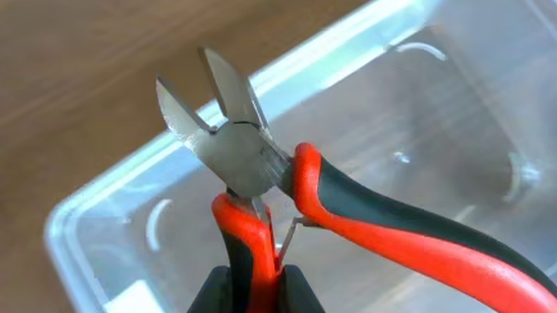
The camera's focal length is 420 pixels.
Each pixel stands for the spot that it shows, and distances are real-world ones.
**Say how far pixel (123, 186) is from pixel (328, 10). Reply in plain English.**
My estimate is 21.6 centimetres.

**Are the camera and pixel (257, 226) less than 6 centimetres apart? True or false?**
false

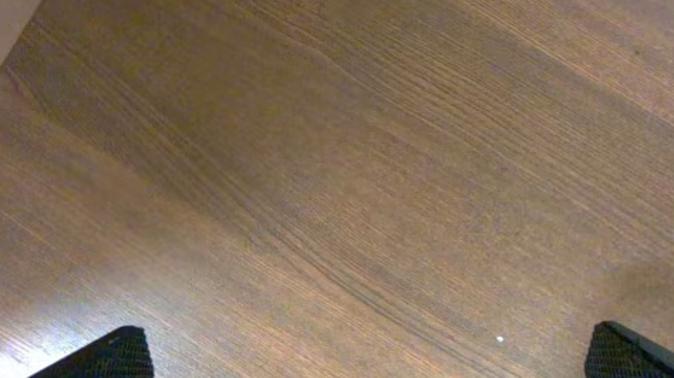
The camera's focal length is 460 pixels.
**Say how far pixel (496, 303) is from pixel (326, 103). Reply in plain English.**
My estimate is 23.0 centimetres.

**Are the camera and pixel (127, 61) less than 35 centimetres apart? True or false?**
false

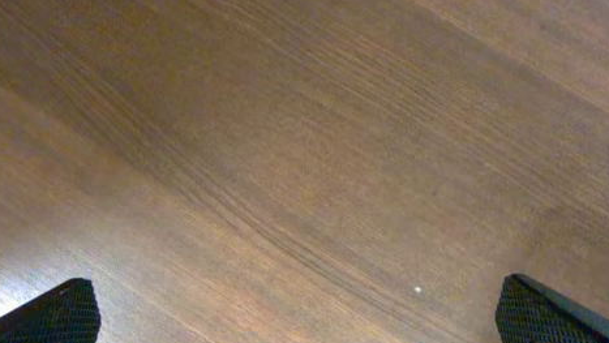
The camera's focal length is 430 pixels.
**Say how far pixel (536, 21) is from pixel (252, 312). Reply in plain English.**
My estimate is 38.8 centimetres.

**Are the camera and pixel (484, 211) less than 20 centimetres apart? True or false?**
false

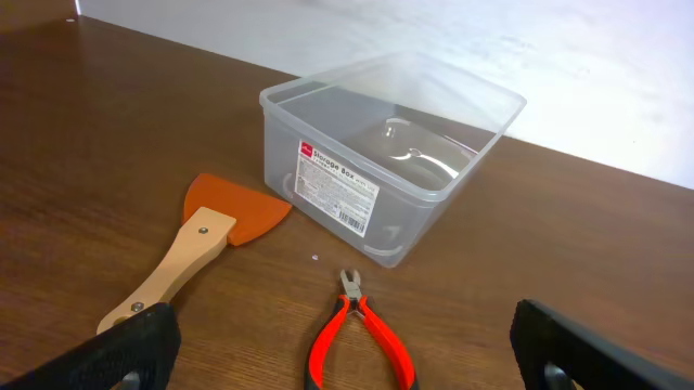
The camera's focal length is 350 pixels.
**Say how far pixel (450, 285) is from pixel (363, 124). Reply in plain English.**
My estimate is 28.0 centimetres.

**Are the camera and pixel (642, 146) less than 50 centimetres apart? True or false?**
false

